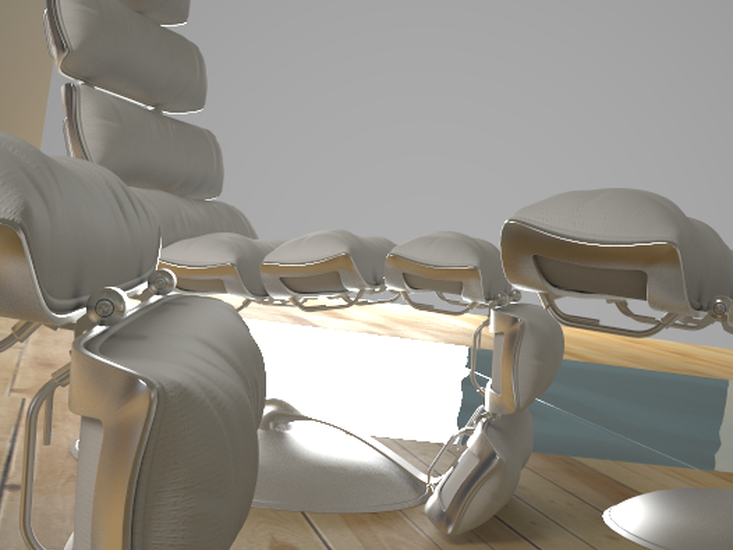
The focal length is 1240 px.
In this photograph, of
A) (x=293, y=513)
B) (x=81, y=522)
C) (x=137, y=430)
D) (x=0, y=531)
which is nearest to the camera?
(x=137, y=430)

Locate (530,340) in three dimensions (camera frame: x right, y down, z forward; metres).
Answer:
(0.21, 0.08, 1.56)

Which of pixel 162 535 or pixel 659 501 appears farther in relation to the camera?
pixel 659 501

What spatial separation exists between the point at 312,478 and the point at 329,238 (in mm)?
336

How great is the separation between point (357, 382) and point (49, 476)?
160 cm

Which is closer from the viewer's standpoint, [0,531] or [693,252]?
[693,252]

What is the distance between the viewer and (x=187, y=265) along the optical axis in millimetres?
1635

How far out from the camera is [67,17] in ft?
5.50

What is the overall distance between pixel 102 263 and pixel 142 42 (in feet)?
3.89

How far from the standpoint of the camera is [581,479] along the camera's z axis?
86.9 inches

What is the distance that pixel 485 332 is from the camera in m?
6.10

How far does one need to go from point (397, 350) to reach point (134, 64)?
2581mm

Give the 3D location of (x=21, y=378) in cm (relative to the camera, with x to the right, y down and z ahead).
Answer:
(-67, 20, 246)

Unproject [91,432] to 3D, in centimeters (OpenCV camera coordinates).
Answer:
(-12, 7, 54)

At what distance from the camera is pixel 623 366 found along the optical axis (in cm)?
511

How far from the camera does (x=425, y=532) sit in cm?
163

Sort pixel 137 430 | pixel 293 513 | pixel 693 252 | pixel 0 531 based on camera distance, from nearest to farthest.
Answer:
pixel 137 430, pixel 693 252, pixel 0 531, pixel 293 513

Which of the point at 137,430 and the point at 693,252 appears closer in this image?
the point at 137,430

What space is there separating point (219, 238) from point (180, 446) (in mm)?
1166

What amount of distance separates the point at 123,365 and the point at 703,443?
262 centimetres

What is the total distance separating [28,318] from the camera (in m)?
0.57

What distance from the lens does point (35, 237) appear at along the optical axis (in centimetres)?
53

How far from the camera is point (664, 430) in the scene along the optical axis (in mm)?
3099
